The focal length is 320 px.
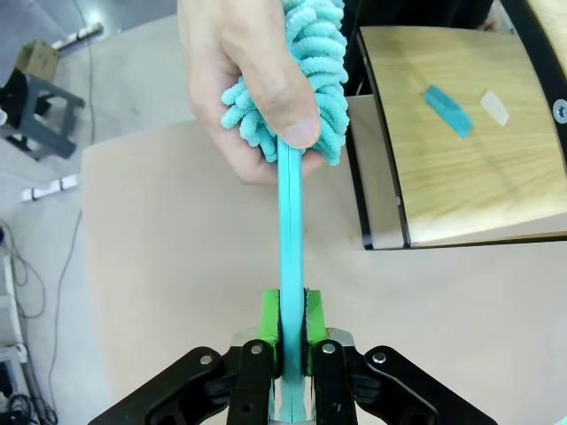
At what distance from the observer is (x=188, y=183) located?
409 millimetres

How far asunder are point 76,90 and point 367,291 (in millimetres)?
1853

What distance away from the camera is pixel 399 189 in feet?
0.782

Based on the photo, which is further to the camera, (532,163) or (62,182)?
(62,182)

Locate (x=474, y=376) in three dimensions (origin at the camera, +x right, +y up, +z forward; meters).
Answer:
(0.268, -0.228, 0.368)

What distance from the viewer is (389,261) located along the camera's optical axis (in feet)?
1.279

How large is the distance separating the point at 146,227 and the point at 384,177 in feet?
1.056

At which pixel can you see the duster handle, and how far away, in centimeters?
(291, 230), 13.4 centimeters

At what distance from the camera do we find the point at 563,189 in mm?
231

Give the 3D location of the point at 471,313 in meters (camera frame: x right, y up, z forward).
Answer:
(0.252, -0.131, 0.378)

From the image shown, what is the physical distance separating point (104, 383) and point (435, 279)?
153.0 cm

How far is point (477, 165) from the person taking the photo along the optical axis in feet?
0.775

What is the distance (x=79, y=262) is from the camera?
1.294 metres

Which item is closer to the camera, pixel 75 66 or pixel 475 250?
pixel 475 250

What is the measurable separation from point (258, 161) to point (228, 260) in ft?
0.855

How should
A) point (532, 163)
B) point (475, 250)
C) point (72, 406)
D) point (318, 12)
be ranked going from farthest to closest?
point (72, 406) > point (475, 250) > point (532, 163) > point (318, 12)

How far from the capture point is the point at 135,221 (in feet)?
1.332

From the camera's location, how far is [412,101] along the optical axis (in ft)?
0.801
